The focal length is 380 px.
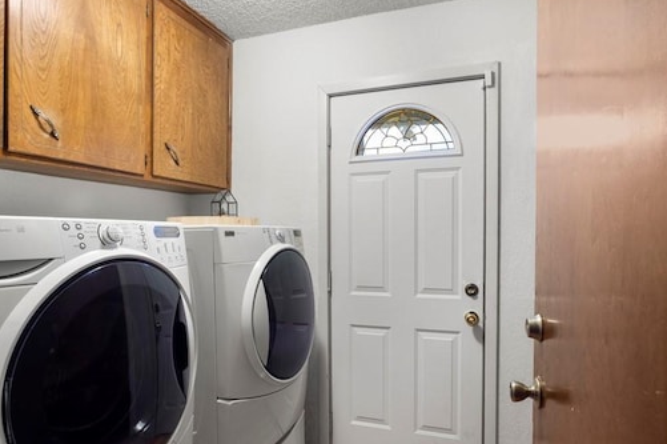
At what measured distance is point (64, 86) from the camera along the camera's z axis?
1384 mm

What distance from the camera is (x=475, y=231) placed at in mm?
1758

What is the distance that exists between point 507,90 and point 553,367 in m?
1.48

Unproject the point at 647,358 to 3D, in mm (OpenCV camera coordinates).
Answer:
(275, 119, 310)

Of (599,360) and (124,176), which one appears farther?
(124,176)

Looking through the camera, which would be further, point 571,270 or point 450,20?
point 450,20

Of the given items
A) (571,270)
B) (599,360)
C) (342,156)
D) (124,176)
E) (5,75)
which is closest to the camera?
(599,360)

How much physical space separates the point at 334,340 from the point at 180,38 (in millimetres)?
1674

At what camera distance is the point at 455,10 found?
182 centimetres

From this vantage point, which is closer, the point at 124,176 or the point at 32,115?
the point at 32,115

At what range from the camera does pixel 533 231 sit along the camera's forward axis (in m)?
1.66

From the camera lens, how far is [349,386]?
1969 millimetres

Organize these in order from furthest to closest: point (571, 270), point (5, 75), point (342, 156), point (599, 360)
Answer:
point (342, 156) > point (5, 75) > point (571, 270) > point (599, 360)

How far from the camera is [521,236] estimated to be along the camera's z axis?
1691 mm

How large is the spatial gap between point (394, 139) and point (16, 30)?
4.84 feet

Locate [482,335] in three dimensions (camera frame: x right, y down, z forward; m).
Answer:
(0.71, 0.54, 1.73)

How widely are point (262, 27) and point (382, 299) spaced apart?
5.20ft

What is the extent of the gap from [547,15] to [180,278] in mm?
1125

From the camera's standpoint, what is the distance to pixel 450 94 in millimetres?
1839

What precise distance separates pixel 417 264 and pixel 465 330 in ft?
1.26

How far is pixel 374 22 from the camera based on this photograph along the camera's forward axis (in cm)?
197

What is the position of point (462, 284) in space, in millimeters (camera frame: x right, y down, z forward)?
(625, 303, 1778)

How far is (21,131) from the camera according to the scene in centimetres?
126
